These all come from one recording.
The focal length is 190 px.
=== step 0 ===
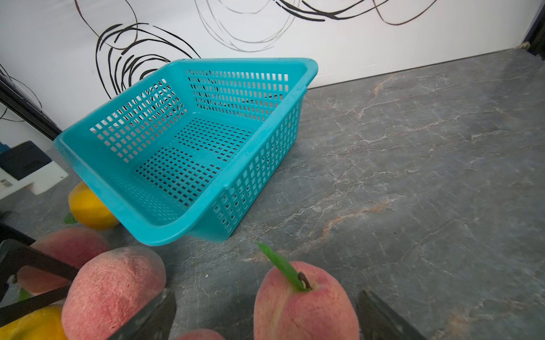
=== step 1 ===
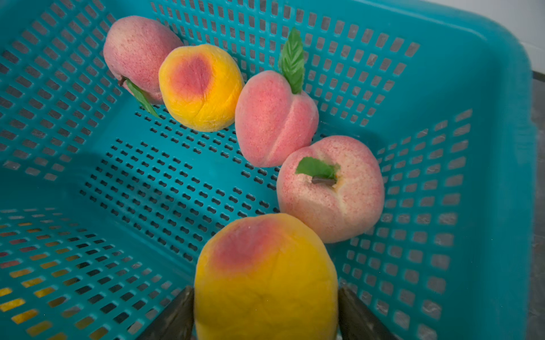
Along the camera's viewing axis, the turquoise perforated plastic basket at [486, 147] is 9.6 cm out.
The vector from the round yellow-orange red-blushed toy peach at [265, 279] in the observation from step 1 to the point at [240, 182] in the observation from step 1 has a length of 12.9 cm.
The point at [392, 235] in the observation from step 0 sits 19.4 cm from the camera.
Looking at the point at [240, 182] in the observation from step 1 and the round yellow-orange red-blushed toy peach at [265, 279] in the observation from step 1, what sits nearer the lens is the round yellow-orange red-blushed toy peach at [265, 279] in the observation from step 1.
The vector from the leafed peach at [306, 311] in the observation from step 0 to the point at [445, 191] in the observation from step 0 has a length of 20.2 cm.
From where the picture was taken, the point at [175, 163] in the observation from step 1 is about 20.9 cm away.
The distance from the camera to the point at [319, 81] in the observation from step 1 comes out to 17.7 cm.
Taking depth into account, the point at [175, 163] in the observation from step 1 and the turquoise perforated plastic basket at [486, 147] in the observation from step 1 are 24.0 cm apart.
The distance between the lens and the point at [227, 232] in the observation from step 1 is 9.3 cm.
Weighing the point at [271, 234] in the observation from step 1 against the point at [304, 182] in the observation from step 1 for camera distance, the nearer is the point at [271, 234] in the observation from step 1.
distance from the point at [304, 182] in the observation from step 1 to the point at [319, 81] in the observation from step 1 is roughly 10.1 cm
